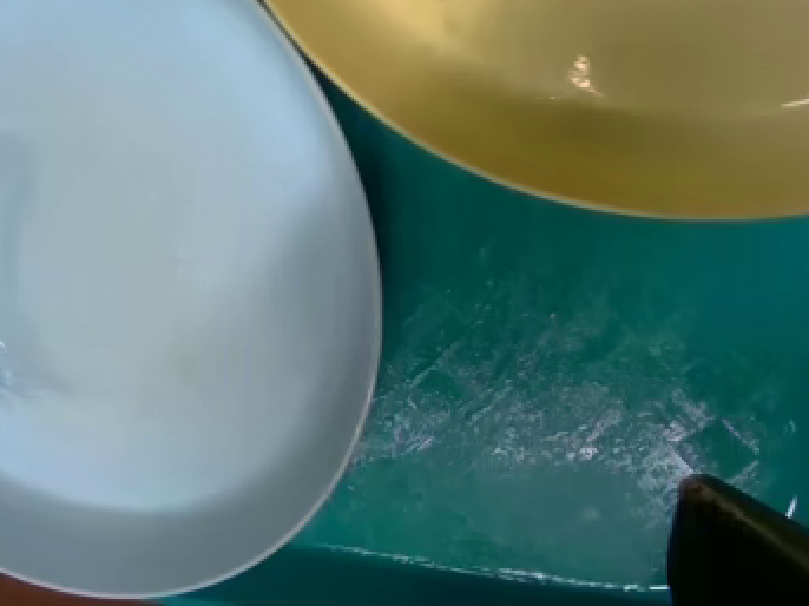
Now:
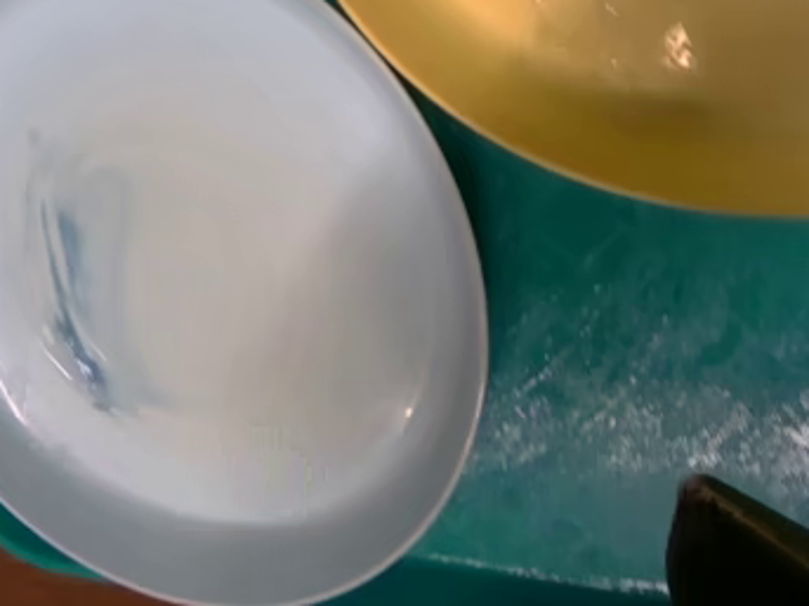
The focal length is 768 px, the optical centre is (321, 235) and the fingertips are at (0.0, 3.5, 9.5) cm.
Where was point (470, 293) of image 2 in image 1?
[368, 286]
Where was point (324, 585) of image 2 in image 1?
[212, 572]
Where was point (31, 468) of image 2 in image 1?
out of view
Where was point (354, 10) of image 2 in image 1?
out of view
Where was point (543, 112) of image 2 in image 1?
[450, 108]
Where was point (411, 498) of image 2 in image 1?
[302, 486]
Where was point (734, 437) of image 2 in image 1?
[610, 431]
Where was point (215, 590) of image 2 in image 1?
[103, 577]
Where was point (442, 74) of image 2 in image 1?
[352, 64]
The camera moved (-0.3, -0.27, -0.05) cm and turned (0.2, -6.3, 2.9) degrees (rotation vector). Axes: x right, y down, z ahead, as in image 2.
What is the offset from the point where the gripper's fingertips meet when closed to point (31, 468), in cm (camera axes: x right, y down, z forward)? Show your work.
Match in image 1: out of view, so can't triangulate
Depth by eye ≈ 24.5 cm
Right of the camera = (x - centre x) × depth / focal length = (31 - 321) × 24.5 / 768 = -9.3 cm
Down from the camera = (y - centre y) × depth / focal length = (468 - 235) × 24.5 / 768 = 7.4 cm
Offset = (right, down, depth) - fingertips = (-9.3, 7.4, 24.5) - (0.0, 3.5, 9.5) = (-9.3, 3.9, 15.0) cm
Between the fingers? no
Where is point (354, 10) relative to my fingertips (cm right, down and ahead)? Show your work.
Match in image 1: out of view, so can't triangulate
Depth by eye ≈ 15.2 cm
Right of the camera = (x - centre x) × depth / focal length = (354 - 321) × 15.2 / 768 = 0.7 cm
Down from the camera = (y - centre y) × depth / focal length = (10 - 235) × 15.2 / 768 = -4.5 cm
Offset = (right, down, depth) - fingertips = (0.7, -4.5, 15.2) - (0.0, 3.5, 9.5) = (0.7, -8.0, 5.7) cm
Between the fingers? no
